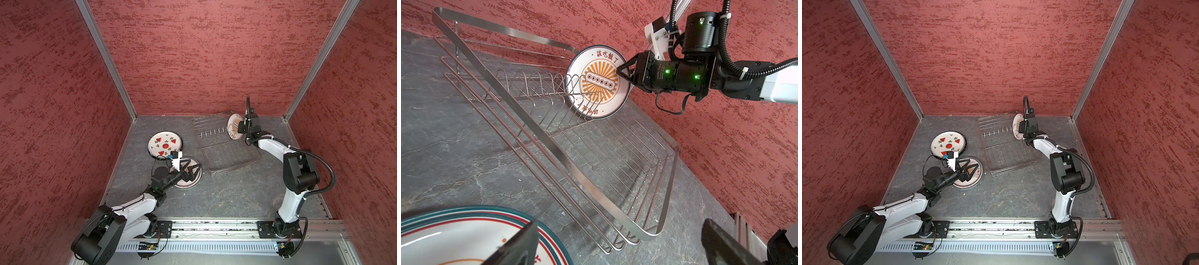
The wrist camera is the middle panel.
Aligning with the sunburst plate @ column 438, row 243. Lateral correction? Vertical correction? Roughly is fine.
16 cm to the left and 6 cm down.
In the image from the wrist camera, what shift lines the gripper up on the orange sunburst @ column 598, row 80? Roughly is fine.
5 cm to the left and 1 cm up.
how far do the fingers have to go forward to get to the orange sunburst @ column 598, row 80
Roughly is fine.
40 cm.
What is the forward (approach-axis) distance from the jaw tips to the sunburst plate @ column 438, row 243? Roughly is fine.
3 cm.
